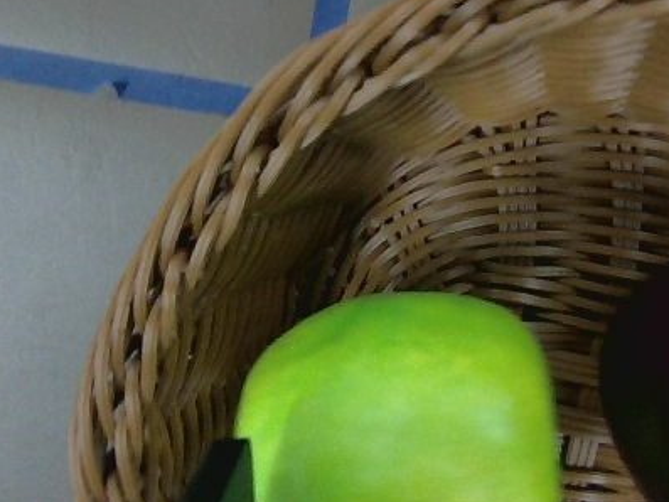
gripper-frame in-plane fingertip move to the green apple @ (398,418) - Left: 1.6 cm; up: 0.8 cm
